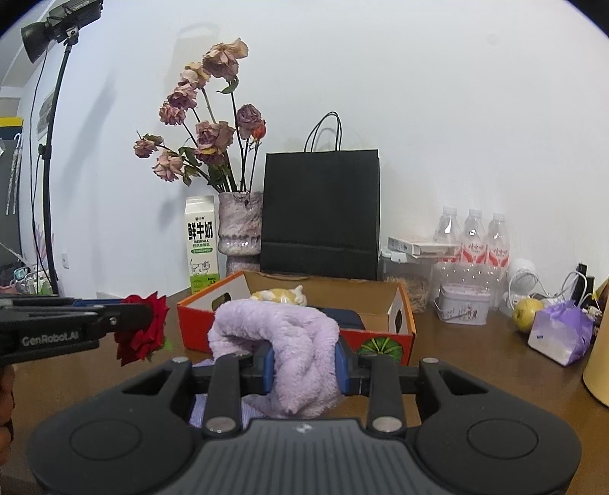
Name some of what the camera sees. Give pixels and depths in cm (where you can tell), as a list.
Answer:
- fluffy purple towel [289, 343]: 12.3 cm
- purple tissue pack [561, 331]
- small tin [463, 305]: 49.1 cm
- pear [527, 308]: 41.3 cm

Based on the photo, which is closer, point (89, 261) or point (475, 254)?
point (475, 254)

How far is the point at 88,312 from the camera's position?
0.384 feet

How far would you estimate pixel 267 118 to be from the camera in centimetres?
67.1

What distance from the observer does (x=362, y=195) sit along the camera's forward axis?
0.53 metres

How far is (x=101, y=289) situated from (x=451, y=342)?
1383 millimetres

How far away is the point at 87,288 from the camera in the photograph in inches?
44.68

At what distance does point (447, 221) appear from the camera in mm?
575

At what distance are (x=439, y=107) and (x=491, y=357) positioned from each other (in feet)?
1.81

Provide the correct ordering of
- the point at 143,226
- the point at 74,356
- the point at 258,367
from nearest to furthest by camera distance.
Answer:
1. the point at 258,367
2. the point at 74,356
3. the point at 143,226

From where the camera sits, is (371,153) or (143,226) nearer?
(371,153)

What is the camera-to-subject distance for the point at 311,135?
64.8 centimetres

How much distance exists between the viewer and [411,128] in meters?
0.57

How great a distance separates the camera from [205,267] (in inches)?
25.48

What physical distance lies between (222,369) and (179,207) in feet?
2.85

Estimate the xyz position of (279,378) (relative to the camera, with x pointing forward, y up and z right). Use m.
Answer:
(0.116, -0.044, -0.011)

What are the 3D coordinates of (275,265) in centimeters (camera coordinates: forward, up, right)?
(63.1, 2.1, -6.8)

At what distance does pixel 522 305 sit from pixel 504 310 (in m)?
0.12
